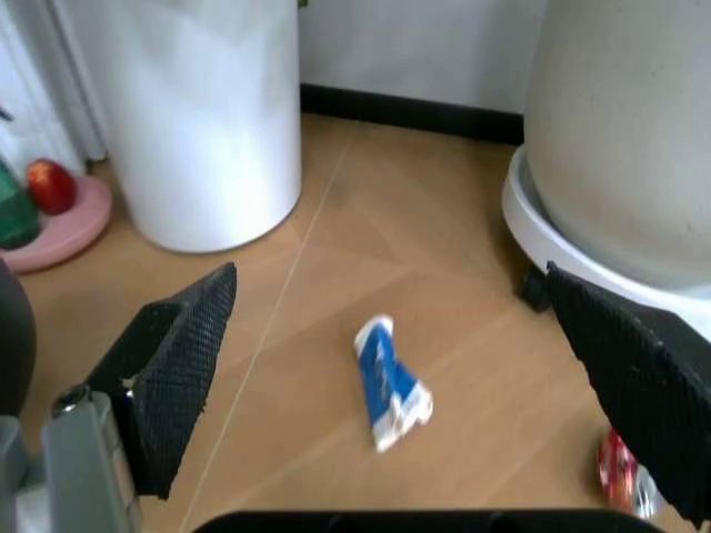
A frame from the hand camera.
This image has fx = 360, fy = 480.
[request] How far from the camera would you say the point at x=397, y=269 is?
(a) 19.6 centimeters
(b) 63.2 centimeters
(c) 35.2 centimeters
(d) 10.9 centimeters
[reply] b
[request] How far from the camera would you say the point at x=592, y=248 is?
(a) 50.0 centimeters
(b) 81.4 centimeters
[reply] a
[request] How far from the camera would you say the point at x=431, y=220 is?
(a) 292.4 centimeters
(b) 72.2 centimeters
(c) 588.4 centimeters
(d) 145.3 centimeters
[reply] b
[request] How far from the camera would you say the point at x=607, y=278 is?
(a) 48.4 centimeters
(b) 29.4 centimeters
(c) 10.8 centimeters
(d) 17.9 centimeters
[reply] a
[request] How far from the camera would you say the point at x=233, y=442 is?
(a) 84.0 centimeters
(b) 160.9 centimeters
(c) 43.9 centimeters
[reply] c
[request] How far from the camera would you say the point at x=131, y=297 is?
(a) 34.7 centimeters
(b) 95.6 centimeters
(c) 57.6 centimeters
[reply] c
